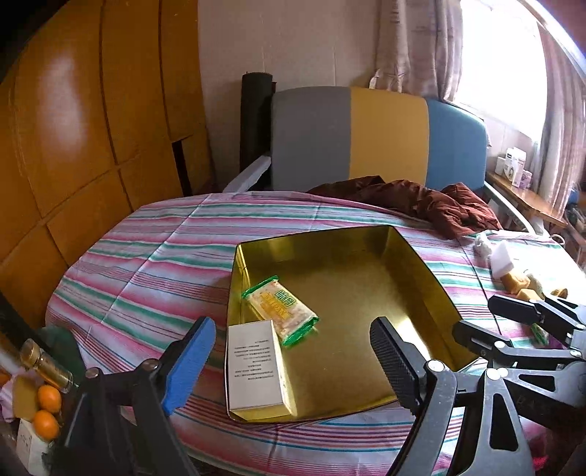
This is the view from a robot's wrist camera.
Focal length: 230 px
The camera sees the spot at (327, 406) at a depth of 20.8 cm.
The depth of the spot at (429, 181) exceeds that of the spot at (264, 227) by 44.2 cm.
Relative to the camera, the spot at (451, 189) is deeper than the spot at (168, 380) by 60.3 cm.
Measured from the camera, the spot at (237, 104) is 104.6 cm away.
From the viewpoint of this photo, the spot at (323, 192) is 70.3 cm away.
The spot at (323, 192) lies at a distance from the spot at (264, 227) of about 29.9 cm.
